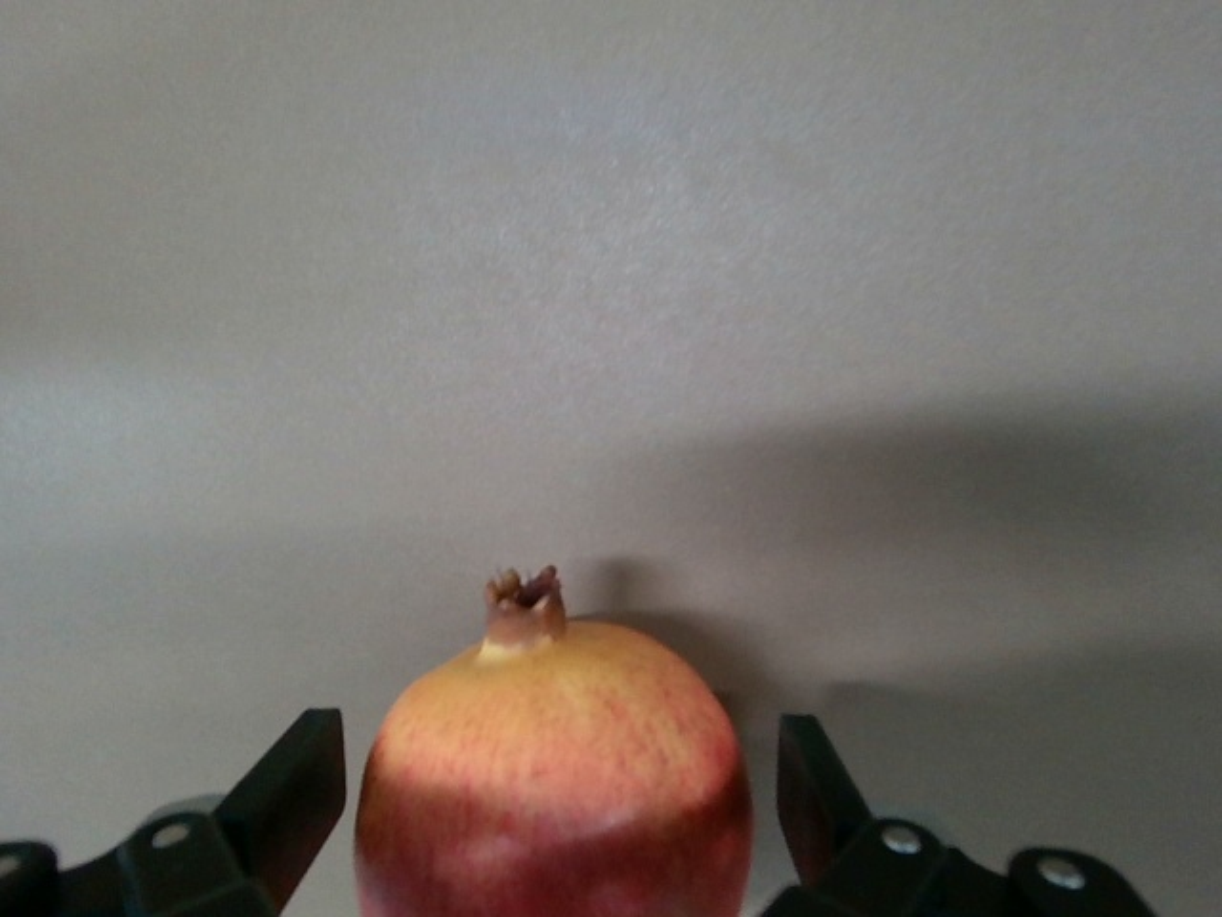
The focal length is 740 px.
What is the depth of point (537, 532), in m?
0.181
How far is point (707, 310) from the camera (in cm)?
16.3
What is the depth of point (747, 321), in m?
0.161
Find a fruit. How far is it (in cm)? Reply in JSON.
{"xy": [558, 772], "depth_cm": 12.0}
